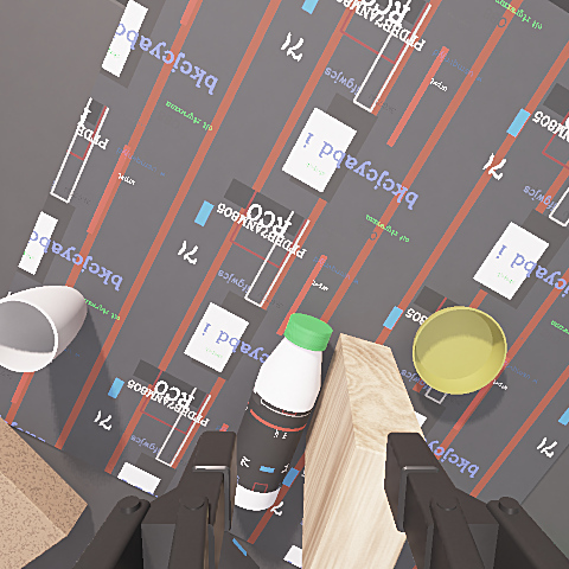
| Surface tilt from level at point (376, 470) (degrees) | 0 deg |
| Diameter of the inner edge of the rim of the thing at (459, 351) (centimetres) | 6.1 cm |
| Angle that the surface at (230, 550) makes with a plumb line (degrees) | 0 deg |
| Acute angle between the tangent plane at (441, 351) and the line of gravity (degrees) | 90 deg |
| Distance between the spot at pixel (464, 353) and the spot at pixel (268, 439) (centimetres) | 14.9 cm |
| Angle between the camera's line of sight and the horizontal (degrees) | 75 deg |
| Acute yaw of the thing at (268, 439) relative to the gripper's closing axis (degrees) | 72 deg |
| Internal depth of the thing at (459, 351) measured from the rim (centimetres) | 1.4 cm |
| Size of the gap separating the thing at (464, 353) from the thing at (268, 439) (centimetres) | 5.7 cm |
